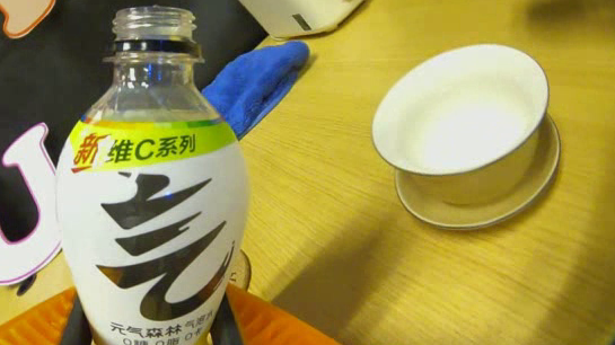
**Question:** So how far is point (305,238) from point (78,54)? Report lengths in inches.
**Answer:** Looks like 23.0 in.

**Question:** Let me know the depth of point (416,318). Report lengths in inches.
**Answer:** Looks like 5.5 in.

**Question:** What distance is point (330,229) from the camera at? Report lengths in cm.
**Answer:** It's 21.5 cm away.

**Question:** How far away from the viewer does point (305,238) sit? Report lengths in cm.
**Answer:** It's roughly 21.9 cm from the lens.

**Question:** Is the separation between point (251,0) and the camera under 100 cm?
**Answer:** yes

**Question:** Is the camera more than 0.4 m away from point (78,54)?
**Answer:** yes

